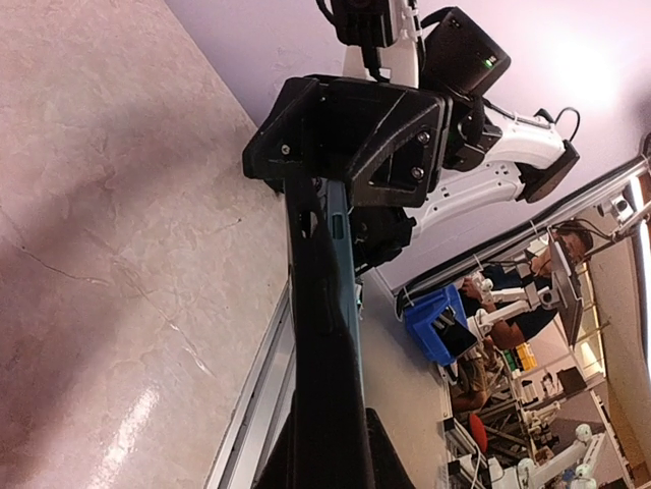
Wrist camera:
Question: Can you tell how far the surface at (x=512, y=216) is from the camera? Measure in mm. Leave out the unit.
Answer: 692

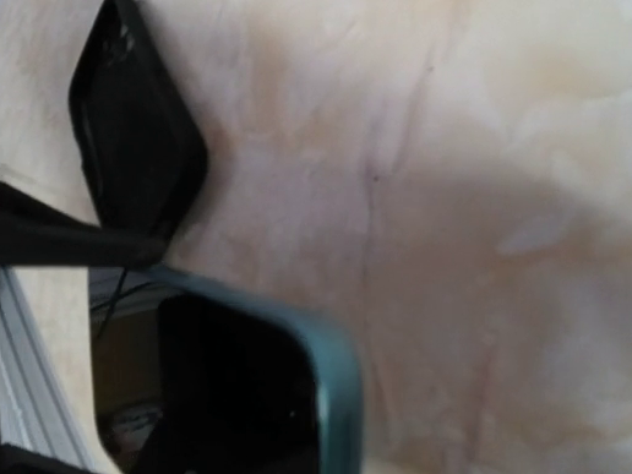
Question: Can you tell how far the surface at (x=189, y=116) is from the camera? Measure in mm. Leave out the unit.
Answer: 246

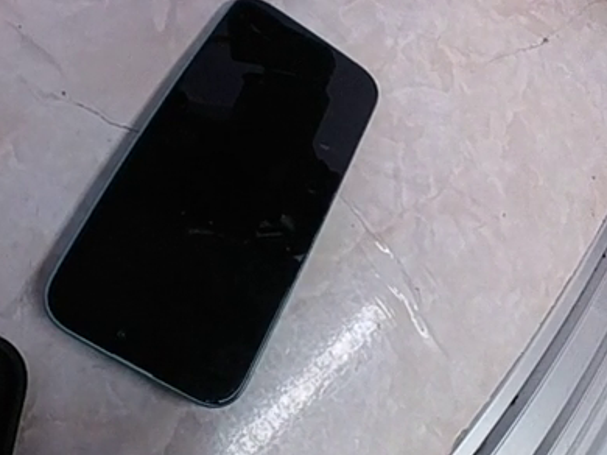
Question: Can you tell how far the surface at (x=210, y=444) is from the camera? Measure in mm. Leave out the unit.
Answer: 169

